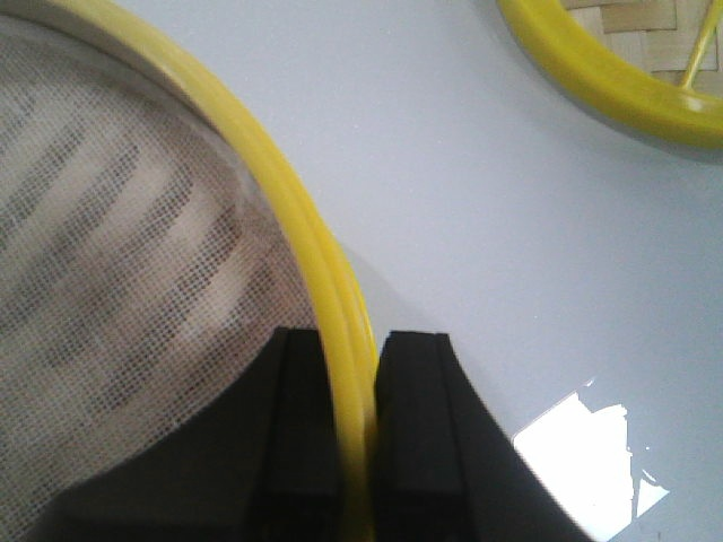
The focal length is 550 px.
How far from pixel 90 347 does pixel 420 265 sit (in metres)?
0.131

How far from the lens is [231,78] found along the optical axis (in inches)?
9.87

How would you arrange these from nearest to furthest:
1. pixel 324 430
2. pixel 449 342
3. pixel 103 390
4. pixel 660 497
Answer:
pixel 324 430, pixel 449 342, pixel 103 390, pixel 660 497

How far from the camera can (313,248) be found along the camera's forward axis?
95mm

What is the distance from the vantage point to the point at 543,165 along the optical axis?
247 mm

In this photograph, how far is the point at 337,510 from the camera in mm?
73

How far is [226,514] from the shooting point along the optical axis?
0.061 metres

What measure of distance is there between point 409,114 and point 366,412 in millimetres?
182

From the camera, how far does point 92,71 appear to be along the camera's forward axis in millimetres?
153

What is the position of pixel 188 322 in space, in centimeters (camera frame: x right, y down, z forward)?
(-4.6, 2.0, 14.6)

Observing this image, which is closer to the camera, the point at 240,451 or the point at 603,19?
the point at 240,451

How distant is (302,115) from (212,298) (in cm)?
12.5

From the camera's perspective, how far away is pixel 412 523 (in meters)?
0.071

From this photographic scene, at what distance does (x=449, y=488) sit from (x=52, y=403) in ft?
0.391

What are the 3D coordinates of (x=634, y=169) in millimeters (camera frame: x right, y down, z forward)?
(121, -34, 249)

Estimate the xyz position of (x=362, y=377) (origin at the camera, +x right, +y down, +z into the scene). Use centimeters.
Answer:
(0.0, 2.2, 9.3)

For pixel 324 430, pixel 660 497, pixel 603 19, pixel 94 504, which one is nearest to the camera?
pixel 94 504

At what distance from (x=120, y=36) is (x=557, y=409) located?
0.659ft

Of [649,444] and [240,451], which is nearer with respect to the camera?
[240,451]

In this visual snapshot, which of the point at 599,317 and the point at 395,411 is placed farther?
the point at 599,317

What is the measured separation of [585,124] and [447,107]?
2.48 inches

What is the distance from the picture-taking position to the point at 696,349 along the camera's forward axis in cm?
23.1

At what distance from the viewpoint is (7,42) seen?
0.154m
